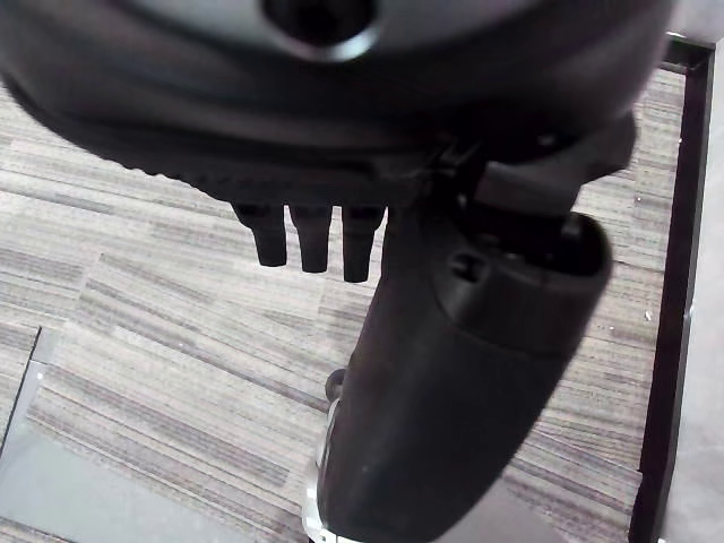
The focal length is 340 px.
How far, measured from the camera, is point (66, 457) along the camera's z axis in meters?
0.60

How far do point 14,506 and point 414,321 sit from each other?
903mm

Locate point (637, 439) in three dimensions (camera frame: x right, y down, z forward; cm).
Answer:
(46.5, 26.3, 57.3)

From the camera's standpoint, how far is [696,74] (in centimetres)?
64.3

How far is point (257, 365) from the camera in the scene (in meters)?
0.62

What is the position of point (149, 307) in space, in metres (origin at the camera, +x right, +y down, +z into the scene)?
(-0.397, 0.043, 0.637)

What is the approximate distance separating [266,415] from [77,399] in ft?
1.14

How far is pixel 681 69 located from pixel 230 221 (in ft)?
3.07

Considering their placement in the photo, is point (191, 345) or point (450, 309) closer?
point (450, 309)

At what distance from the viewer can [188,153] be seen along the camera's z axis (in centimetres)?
4.9

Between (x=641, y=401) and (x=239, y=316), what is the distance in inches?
28.45

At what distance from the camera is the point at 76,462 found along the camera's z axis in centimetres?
59.7

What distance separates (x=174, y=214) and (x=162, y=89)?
0.72 meters

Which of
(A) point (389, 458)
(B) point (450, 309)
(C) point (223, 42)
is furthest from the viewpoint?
(A) point (389, 458)

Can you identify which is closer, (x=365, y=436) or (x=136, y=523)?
(x=365, y=436)

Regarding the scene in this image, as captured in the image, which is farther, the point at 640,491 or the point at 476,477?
the point at 640,491

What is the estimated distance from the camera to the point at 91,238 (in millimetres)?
661

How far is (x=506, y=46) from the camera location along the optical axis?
37 millimetres

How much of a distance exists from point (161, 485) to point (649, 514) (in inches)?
31.76

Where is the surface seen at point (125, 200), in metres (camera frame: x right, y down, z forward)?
(-0.468, -0.164, 0.670)

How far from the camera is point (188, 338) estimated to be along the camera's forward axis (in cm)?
62.6

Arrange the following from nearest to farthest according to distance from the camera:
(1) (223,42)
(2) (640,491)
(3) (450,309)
1. (1) (223,42)
2. (3) (450,309)
3. (2) (640,491)

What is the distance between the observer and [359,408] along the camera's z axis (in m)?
0.09
